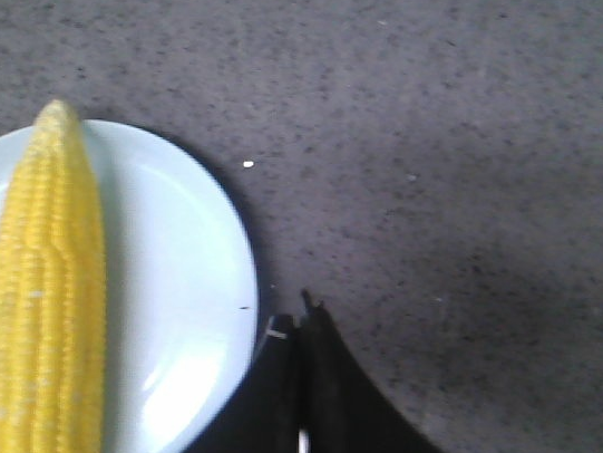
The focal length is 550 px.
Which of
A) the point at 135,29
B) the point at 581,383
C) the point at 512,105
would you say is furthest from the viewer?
the point at 135,29

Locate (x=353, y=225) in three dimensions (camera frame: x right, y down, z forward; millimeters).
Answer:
(25, 0, 264)

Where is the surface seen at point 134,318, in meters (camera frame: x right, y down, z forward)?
(-0.079, 0.043, 0.262)

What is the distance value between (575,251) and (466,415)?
0.089 metres

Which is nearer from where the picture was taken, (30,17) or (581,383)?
(581,383)

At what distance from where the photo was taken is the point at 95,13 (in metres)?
0.294

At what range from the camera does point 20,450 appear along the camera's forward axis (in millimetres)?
208

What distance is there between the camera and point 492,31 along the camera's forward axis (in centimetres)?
27.3

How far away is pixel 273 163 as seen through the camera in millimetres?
273

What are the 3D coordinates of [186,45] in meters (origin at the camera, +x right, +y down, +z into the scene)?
(-0.061, -0.096, 0.286)

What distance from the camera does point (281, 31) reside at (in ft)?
0.928

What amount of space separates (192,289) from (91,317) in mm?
46

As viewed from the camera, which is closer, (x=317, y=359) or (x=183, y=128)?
(x=317, y=359)

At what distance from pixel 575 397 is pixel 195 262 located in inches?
7.04

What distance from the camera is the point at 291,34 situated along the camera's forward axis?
0.282 meters

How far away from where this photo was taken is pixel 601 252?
0.829ft

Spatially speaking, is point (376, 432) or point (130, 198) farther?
point (130, 198)

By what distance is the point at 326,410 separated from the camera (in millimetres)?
79

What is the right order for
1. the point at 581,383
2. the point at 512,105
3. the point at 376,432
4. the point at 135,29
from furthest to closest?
1. the point at 135,29
2. the point at 512,105
3. the point at 581,383
4. the point at 376,432

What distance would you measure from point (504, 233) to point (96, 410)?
19.6 cm

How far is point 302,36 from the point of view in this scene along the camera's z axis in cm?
28.1

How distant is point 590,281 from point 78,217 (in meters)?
0.227

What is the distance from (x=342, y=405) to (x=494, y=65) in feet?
0.771
